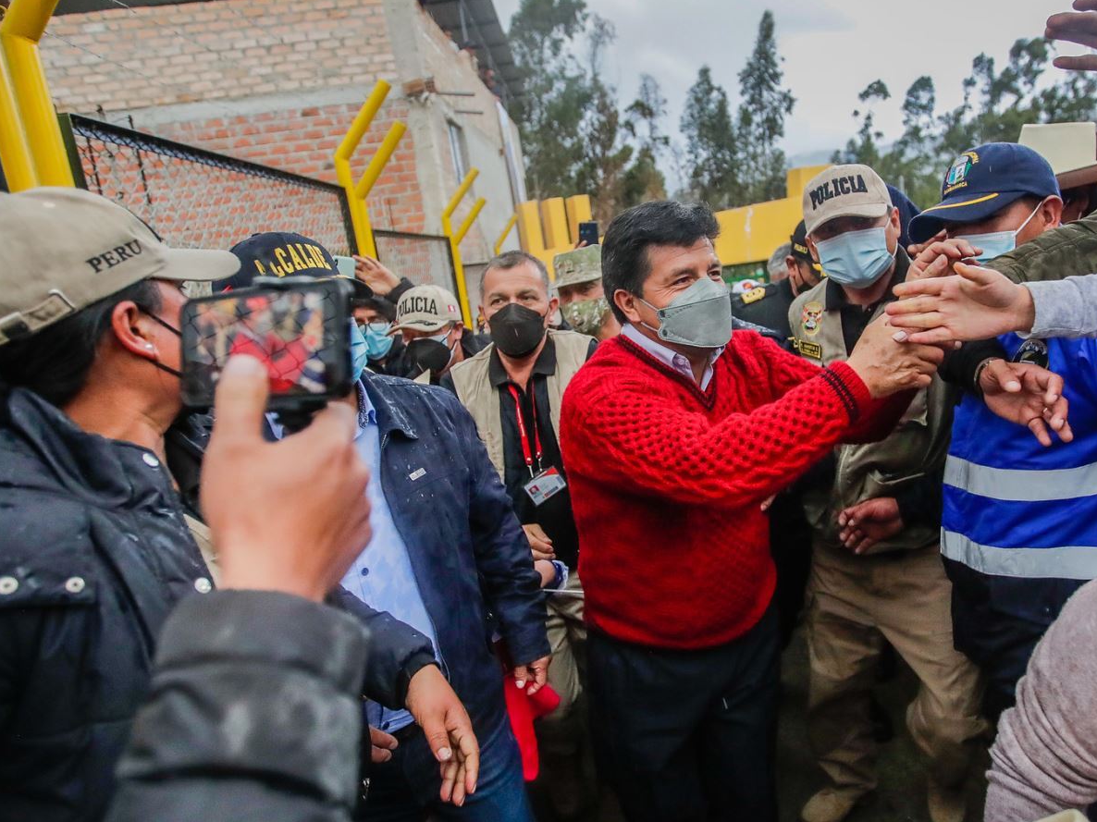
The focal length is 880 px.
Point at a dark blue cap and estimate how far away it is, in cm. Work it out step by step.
Location: (986, 186)
Opposite edges: (909, 225), (1044, 158)
Size in pixels = √((1044 - 909)² + (225 - 158)²) = 151 px
Real size ≈ 20.4 cm
Distance = focal length · real size / size in pixels = 880 · 20.4 / 151 = 118.9 cm
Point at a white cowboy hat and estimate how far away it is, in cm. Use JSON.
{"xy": [1079, 153], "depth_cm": 190.9}
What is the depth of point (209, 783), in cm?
43.5
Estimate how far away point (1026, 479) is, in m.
1.053
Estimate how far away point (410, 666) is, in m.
0.984
